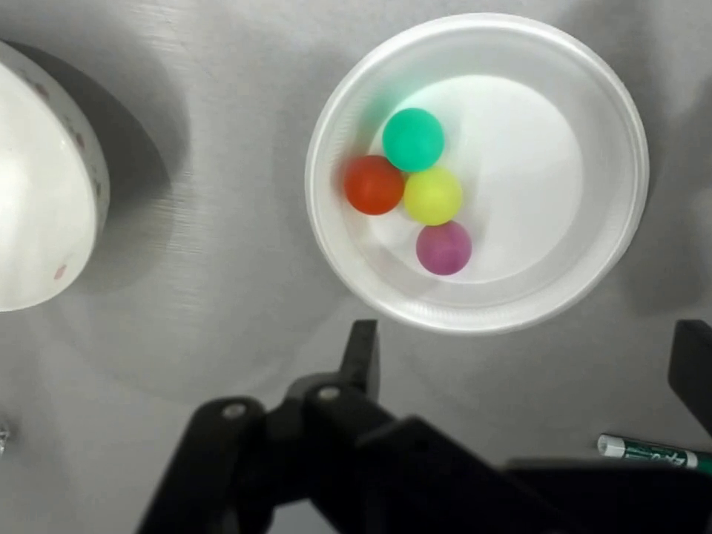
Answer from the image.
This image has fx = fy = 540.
- Tell me the distance between the camera and the small purple ball at x=444, y=246. Measure in mm.
- 364 mm
- Tell me the distance between the camera and the round white plate at x=534, y=166. Measure in mm.
- 369 mm
- Would you mind estimating how wide the small purple ball at x=444, y=246 is (mm)?
- 37 mm
